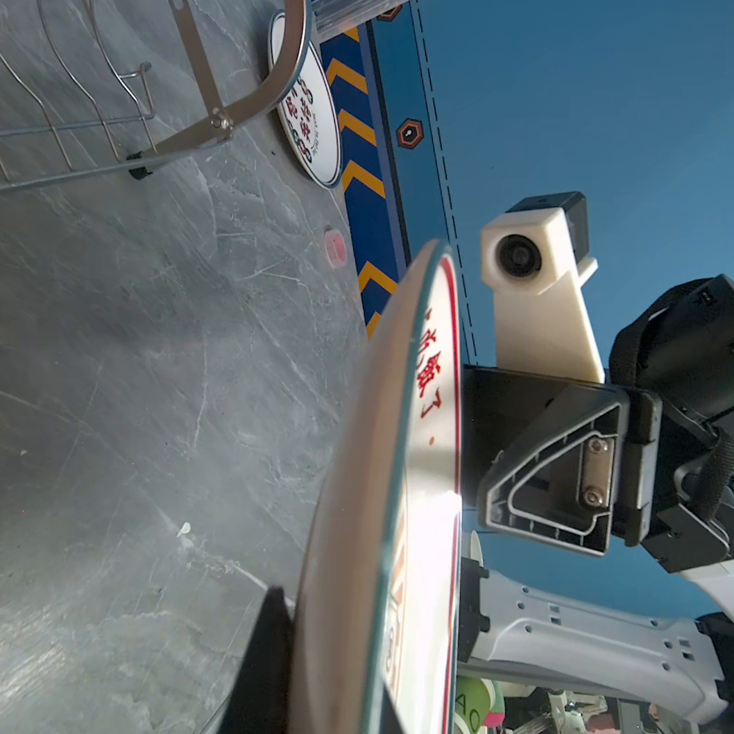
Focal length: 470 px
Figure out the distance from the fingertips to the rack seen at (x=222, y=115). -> 0.268 m from the fingertips.
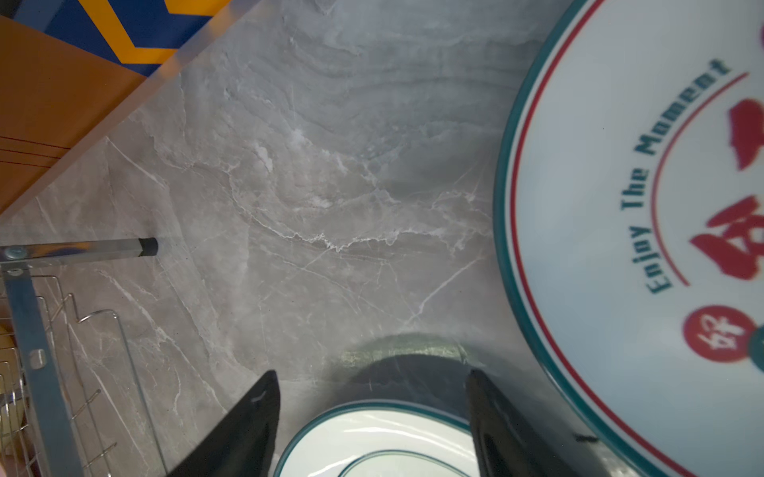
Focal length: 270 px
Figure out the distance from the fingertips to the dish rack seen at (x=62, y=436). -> 0.205 m from the fingertips.
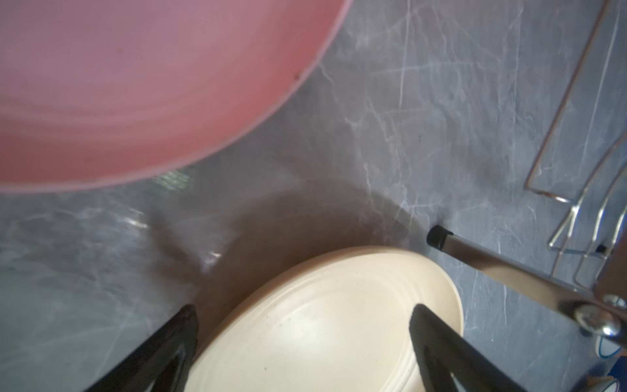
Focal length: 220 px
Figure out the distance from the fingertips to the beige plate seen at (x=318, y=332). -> 0.052 m from the fingertips.
